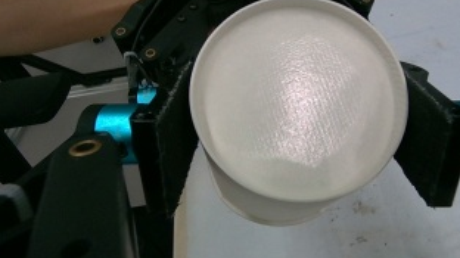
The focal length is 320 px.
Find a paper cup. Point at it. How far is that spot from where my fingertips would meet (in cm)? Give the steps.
Where the fingertips would meet: pixel (288, 120), depth ≈ 11.2 cm
Paper cup: pixel (300, 90), depth ≈ 9.3 cm
Ahead = object depth − fingertip depth = 9.3 − 11.2 = -1.9 cm
Right of the fingertips ≈ 0.2 cm
Down from the fingertips ≈ -1.0 cm
Total distance = √(ahead² + right² + down²) = √((-1.9)² + 0.2² + (-1.0)²) = 2.2 cm
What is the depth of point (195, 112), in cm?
8.6
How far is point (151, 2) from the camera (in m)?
0.17
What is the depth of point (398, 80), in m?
0.09
